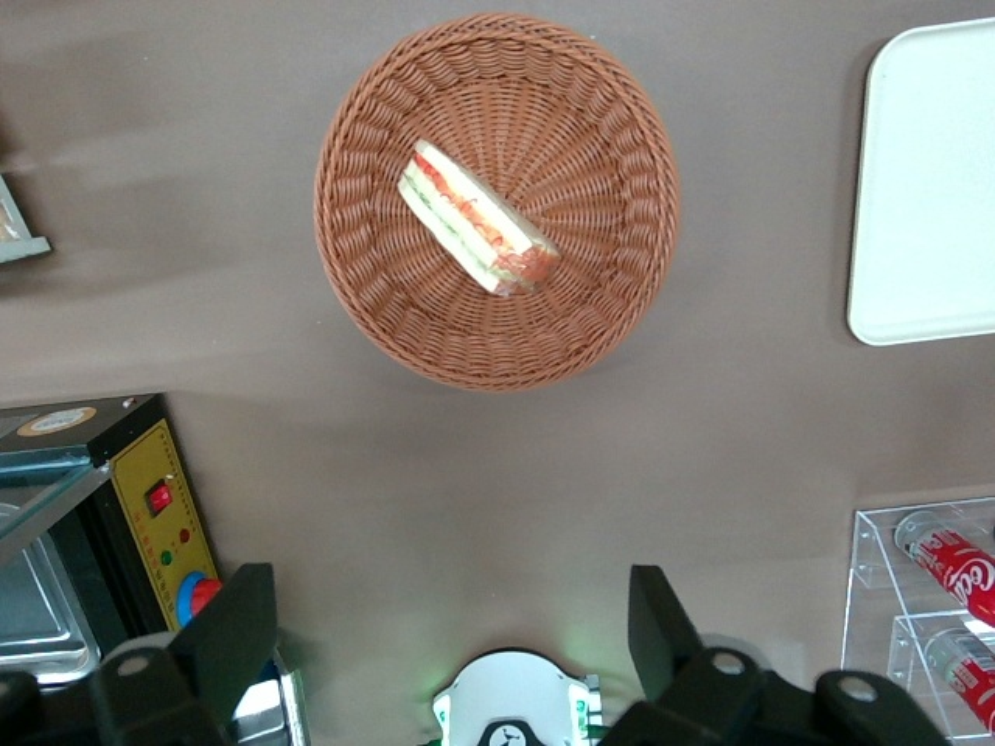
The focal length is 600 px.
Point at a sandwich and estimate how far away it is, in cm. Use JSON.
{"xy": [474, 218], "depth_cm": 44.3}
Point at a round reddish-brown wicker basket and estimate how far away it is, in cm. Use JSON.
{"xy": [605, 296], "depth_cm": 53.7}
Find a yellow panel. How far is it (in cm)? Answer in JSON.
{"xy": [157, 513], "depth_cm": 57.4}
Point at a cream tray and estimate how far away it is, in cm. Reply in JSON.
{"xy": [935, 187], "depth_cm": 52.5}
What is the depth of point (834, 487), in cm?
63.4
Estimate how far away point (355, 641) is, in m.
0.710
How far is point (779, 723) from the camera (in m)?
0.097
